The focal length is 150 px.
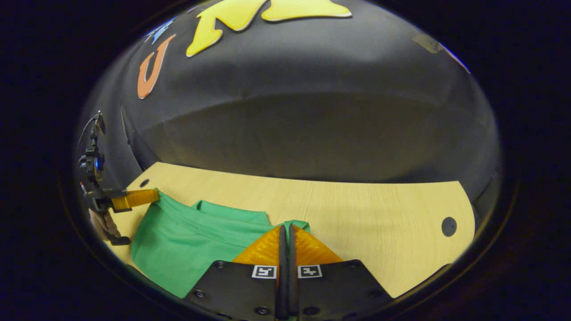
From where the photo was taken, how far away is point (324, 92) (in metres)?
0.171

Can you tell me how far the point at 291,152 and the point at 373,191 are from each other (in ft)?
0.576

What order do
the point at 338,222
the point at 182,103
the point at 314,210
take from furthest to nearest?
the point at 182,103, the point at 314,210, the point at 338,222

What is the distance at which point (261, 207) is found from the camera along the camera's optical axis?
9.18 inches

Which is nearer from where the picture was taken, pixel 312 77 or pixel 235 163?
pixel 312 77

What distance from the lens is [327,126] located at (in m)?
0.204

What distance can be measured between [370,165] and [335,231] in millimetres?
145

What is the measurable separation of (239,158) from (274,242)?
0.233 m

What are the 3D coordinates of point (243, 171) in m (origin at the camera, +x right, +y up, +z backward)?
(-0.099, -0.019, -0.321)

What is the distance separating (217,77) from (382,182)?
0.389 metres

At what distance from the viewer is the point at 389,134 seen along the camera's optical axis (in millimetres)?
179

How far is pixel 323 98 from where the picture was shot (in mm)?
176

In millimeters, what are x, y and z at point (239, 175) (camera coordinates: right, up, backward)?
(-111, -30, -328)

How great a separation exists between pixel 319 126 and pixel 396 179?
0.671 feet

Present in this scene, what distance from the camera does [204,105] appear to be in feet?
0.756

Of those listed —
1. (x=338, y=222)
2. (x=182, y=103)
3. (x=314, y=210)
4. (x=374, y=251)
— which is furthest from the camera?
(x=182, y=103)

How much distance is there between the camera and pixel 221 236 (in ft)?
0.576

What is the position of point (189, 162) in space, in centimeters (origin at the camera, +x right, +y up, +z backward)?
(-29.8, 0.7, -37.0)

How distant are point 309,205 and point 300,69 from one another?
0.236 metres

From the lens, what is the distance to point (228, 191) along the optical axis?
0.909 ft

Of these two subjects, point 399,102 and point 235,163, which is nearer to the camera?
point 399,102

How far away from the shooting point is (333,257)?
0.076 meters

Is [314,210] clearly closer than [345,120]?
No
